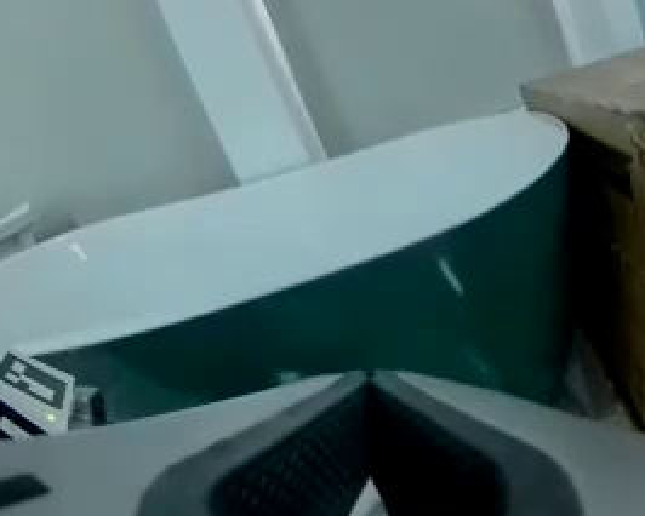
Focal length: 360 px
Operator: The spot at (340, 299) and the spot at (66, 52): which of them is farther from the lens?
Robot: the spot at (66, 52)
Operator: what is distance of the spot at (241, 337) to the camera
Measure in inches.
Robot: 13.4 in
Operator: Give me the range from the camera to the spot at (590, 367). Measure in inches.
Robot: 23.7 in
Operator: Of the spot at (64, 139) and the spot at (626, 248), which has the smaller depth?
Robot: the spot at (626, 248)
Operator: How far is the spot at (401, 335) from where the picture was taken (inches)?
Robot: 13.6 in
